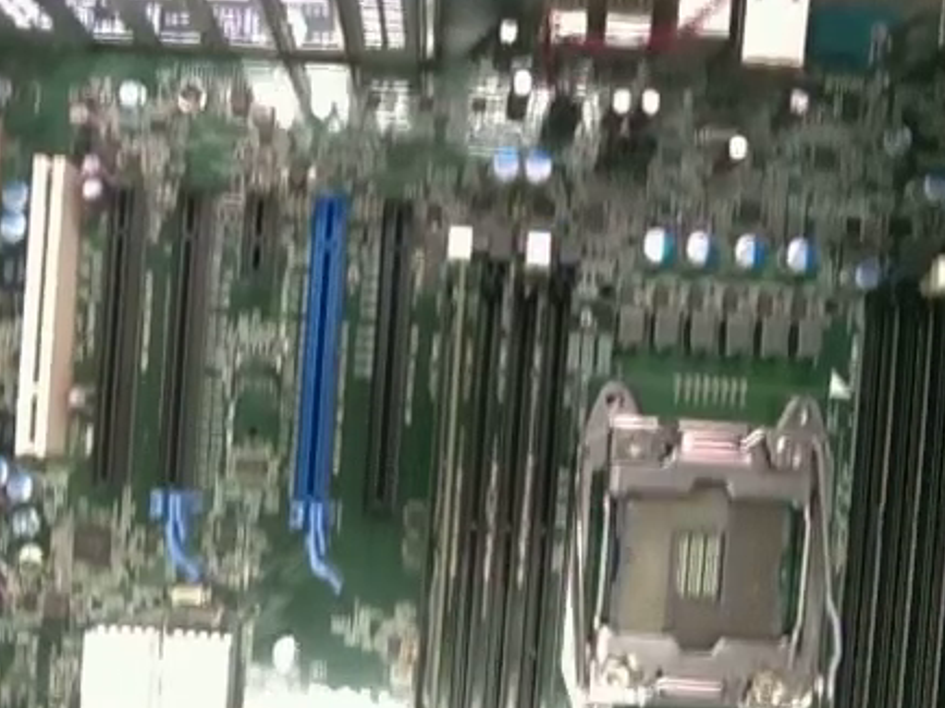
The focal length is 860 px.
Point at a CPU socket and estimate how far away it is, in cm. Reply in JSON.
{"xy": [695, 602], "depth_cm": 25.3}
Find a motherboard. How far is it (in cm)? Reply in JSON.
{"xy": [541, 412], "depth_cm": 25.5}
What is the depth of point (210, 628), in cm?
26.0
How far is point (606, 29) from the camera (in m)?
0.240
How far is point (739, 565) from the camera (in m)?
0.253
